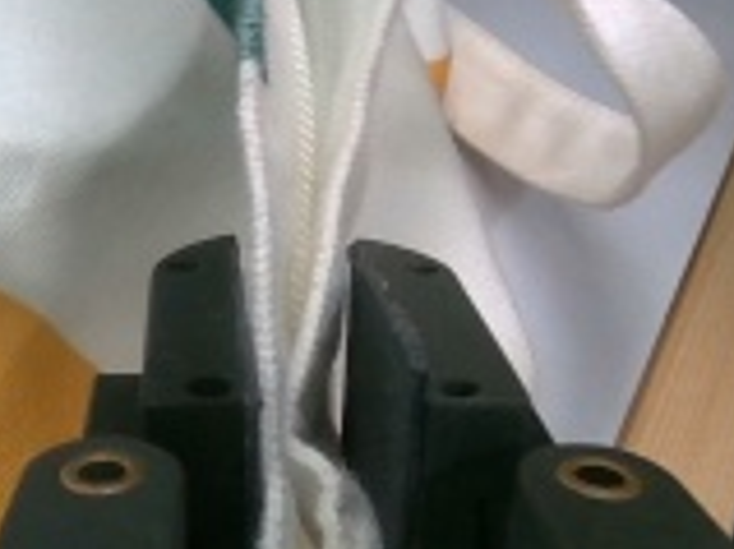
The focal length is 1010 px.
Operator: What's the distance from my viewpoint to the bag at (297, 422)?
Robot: 0.095 m
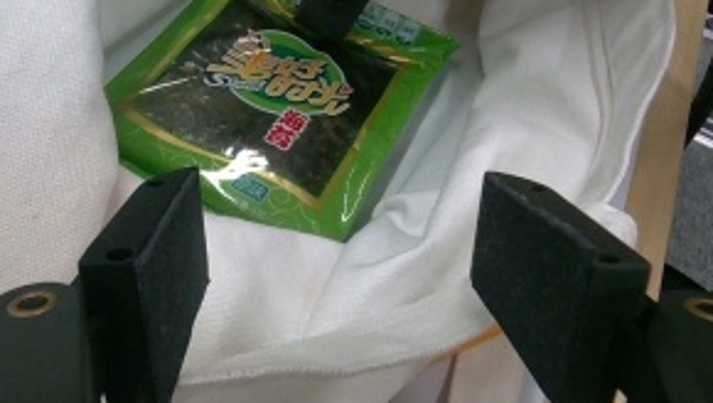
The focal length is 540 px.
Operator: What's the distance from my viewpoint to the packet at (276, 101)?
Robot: 0.211 m
